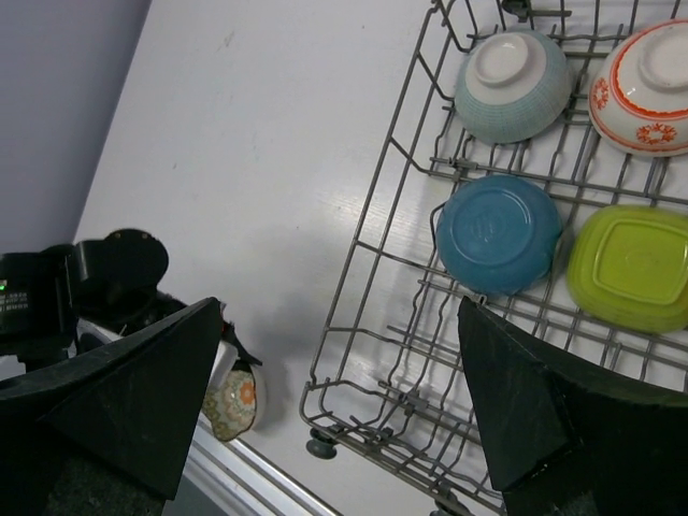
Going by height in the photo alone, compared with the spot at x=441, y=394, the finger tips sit higher.
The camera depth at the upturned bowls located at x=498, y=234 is 366 mm.
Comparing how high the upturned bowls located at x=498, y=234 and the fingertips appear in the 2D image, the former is higher.
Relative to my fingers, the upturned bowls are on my right.
